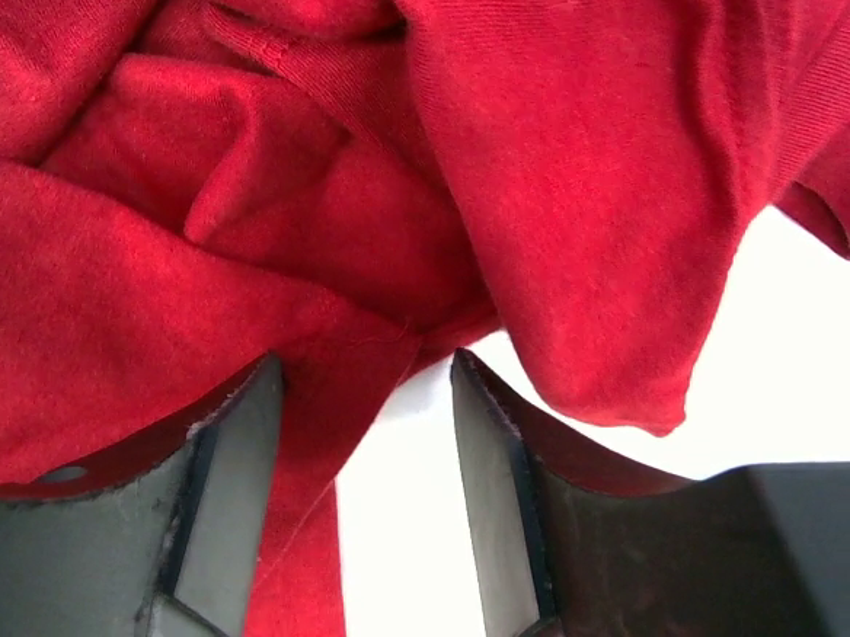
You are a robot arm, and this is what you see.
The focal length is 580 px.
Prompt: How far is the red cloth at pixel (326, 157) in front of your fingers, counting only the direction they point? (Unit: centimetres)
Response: Still 2.5 cm.

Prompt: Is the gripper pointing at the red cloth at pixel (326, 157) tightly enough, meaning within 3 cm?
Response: nope

